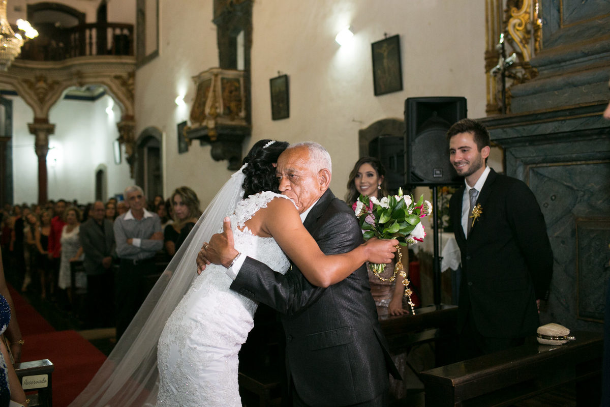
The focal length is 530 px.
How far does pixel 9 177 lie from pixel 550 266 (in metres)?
21.5

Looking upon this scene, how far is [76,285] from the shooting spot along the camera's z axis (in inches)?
311

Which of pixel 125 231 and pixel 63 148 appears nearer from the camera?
pixel 125 231

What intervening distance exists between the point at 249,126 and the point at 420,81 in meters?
4.65

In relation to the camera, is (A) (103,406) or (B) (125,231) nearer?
(A) (103,406)

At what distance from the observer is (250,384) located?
3.14m

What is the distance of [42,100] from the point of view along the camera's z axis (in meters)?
17.9

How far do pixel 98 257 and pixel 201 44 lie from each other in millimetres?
7177

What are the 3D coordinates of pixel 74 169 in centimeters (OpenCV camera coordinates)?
(-960, -141, 2227)

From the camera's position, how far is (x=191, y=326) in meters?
2.12

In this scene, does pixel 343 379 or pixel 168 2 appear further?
pixel 168 2

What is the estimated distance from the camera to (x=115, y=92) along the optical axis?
17.2 m

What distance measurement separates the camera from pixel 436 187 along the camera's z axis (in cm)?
434

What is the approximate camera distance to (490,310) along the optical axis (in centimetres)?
294

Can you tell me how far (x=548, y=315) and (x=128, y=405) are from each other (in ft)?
9.56

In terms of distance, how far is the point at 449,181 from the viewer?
13.6ft

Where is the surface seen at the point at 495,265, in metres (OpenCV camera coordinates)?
(1.05, 0.34, 2.95)

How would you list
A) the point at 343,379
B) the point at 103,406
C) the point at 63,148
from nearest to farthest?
the point at 343,379 → the point at 103,406 → the point at 63,148

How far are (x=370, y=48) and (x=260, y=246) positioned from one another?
6130 millimetres

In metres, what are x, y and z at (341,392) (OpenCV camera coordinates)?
(0.14, 0.72, 2.05)

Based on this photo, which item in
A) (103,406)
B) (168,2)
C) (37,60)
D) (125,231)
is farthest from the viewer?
(37,60)

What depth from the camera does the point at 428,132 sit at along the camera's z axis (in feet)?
13.7

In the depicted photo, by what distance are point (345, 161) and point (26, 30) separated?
219 inches
